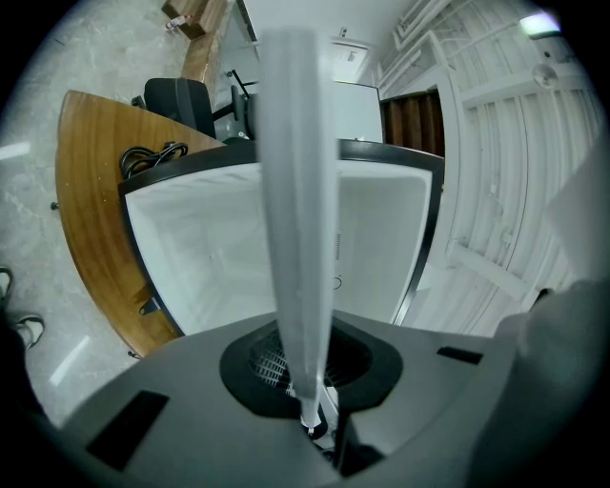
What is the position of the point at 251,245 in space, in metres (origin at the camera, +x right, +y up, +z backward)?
(-0.150, -0.008, -0.374)

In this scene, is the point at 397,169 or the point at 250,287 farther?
the point at 250,287

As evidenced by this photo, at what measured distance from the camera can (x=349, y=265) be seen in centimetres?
41.0

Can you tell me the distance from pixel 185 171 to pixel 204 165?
2.7 centimetres

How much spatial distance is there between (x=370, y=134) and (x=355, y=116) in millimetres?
268

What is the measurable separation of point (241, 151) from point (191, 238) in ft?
0.91

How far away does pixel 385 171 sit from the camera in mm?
136

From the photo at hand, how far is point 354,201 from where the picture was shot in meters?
0.35

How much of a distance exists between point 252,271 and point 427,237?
0.41 meters

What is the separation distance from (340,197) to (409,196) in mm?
197

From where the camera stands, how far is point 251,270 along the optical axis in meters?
0.40

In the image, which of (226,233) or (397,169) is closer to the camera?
(397,169)

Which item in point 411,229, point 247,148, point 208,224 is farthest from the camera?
point 208,224

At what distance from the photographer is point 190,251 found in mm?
282

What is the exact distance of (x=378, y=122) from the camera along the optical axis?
1277 millimetres

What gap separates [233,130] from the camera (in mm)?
1210

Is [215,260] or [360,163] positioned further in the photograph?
[215,260]

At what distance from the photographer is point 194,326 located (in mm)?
252

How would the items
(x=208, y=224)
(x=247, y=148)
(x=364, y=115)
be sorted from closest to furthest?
1. (x=247, y=148)
2. (x=208, y=224)
3. (x=364, y=115)

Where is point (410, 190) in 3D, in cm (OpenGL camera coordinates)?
(13.3, 6.7, -15.5)

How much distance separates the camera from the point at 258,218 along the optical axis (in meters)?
0.35

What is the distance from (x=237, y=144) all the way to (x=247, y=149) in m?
0.01

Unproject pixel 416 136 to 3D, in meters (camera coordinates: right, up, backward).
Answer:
(1.424, 1.379, -1.343)
